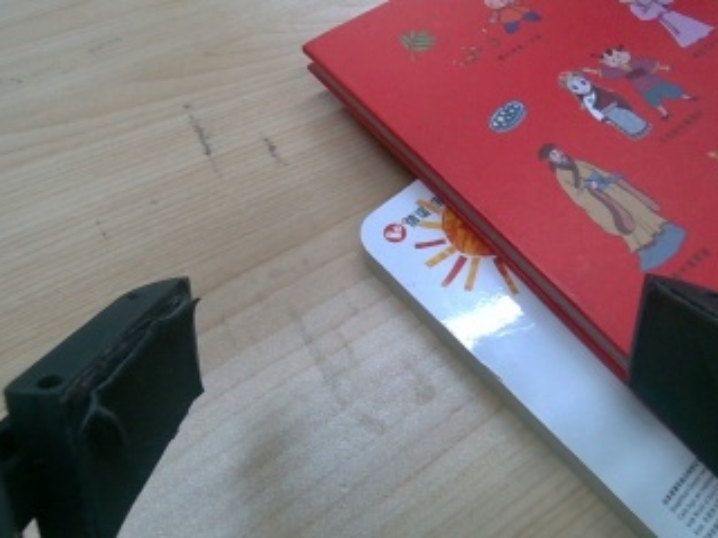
Under 8.3 centimeters from the camera, the white glossy booklet near (512,359)? Reply YES or NO.
=> NO
Under 10 centimeters from the camera, the point at (597,144)? Reply YES or NO.
=> NO
Under 7.9 centimeters from the camera, the point at (555,492)? Reply YES or NO.
=> NO
